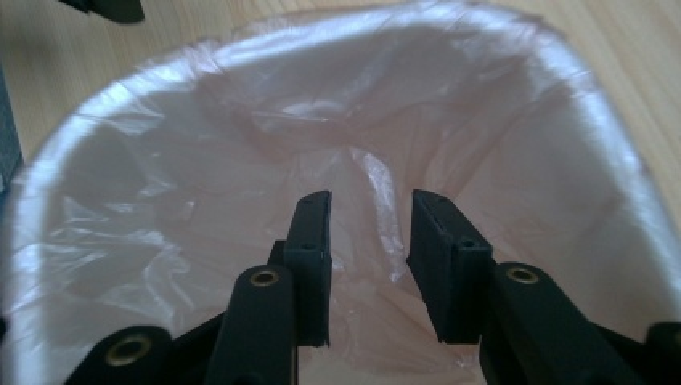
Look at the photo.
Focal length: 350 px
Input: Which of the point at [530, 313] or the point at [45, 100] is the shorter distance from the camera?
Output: point at [530, 313]
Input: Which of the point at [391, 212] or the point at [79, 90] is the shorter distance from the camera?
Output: point at [391, 212]
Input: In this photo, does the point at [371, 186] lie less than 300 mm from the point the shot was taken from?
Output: yes
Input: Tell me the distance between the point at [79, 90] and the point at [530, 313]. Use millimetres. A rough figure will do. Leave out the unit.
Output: 311
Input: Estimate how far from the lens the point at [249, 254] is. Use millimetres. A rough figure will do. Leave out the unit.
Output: 216
